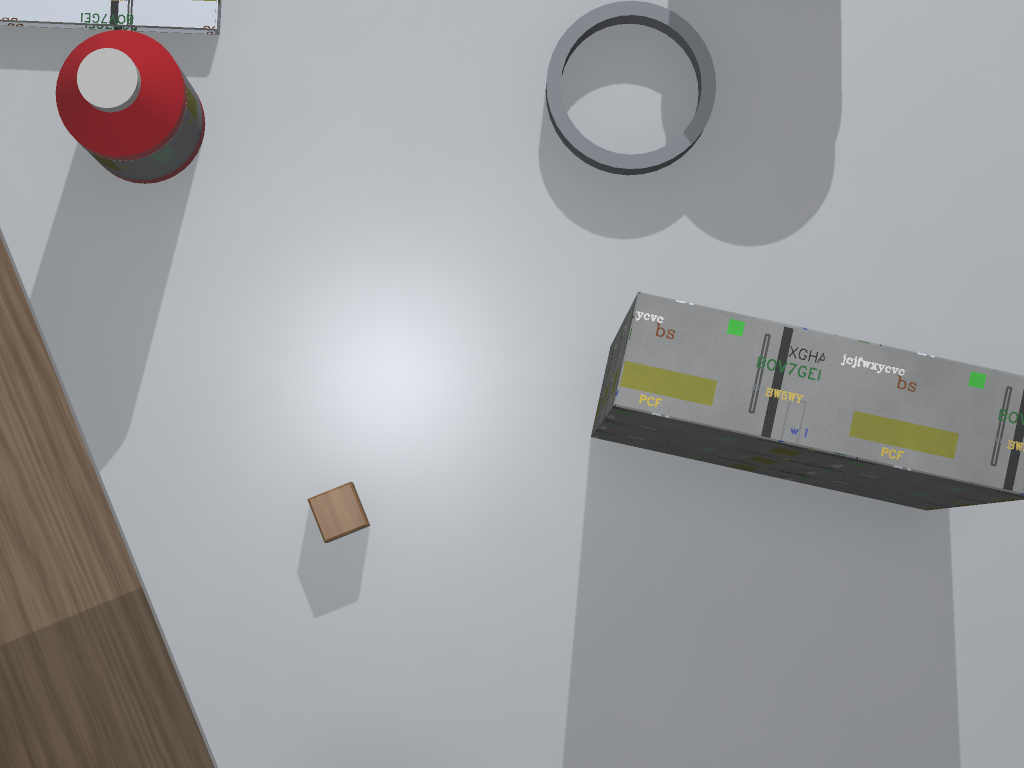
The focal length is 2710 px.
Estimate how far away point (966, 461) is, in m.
1.166
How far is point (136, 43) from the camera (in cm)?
137.4
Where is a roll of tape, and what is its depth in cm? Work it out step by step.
Location: (661, 24)
Edges: (546, 88), (715, 88)
Size in pixels = 715 - 546 = 169 px
Real size ~ 9.1 cm
Distance from the camera = focal length * real size / size in pixels = 2710 * 9.1 / 169 = 145.9 cm
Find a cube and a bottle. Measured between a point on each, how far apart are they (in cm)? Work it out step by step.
Cube: at (338, 512), depth ~ 144.4 cm
Bottle: at (130, 106), depth ~ 135.6 cm
Difference across the image ~ 23.0 cm
Depth difference = 144.4 - 135.6 = 8.8 cm
Total distance = sqrt(difference across the image**2 + depth difference**2) = sqrt(23.0**2 + 8.8**2) = 24.6 cm
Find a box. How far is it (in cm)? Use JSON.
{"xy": [812, 407], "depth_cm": 116.7}
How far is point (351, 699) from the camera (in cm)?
146.3
